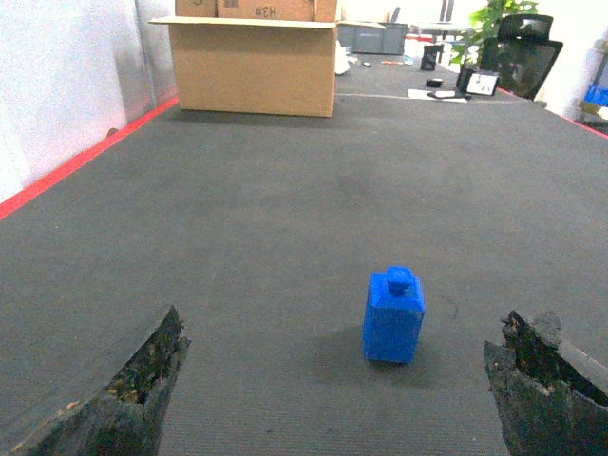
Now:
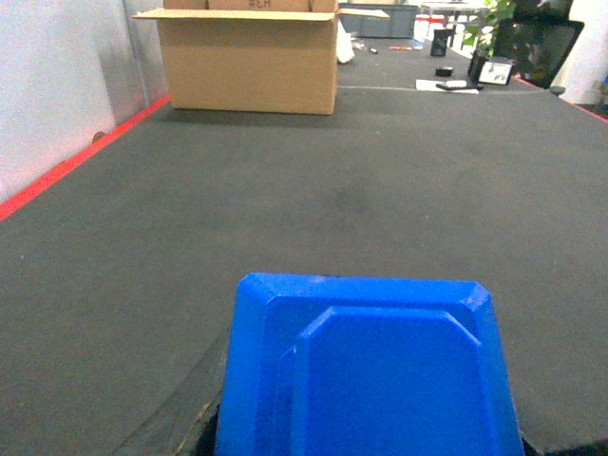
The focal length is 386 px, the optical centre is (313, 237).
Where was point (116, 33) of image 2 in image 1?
[130, 38]
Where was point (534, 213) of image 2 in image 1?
[519, 198]
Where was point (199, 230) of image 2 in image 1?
[216, 208]
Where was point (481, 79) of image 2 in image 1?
[468, 89]
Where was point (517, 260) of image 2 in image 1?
[505, 233]
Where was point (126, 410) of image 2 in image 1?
hidden
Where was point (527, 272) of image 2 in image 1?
[514, 242]
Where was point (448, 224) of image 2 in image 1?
[443, 205]
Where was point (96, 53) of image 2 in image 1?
[112, 56]
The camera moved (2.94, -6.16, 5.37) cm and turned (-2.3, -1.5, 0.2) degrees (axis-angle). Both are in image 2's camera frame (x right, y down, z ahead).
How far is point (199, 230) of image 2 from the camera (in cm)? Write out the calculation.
Same point in image 1: (216, 208)
Lens distortion: small
With the camera's turn undone = (216, 208) rotated by (2.3, 1.5, -0.2) degrees = (226, 193)
Shift in y = 193 - 230 = -37 px
Pixels from centre = 193 - 237 = -44 px
Depth = (focal length × move down - pixels from centre × move ahead) / shift = (386 × (-6.16) - (-44) × 5.37) / (-37) = (-2377.76 - (-236.28)) / (-37) = -2141.48 / (-37) = 57.9 cm
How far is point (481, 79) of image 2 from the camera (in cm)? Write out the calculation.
Same point in image 1: (468, 89)
Lens distortion: small
With the camera's turn undone = (468, 89) rotated by (2.3, 1.5, -0.2) degrees = (482, 69)
Shift in y = 69 - 79 = -10 px
Pixels from centre = 69 - 237 = -168 px
Depth = (focal length × move down - pixels from centre × move ahead) / shift = (386 × (-6.16) - (-168) × 5.37) / (-10) = (-2377.76 - (-902.16)) / (-10) = -1475.6 / (-10) = 147.6 cm
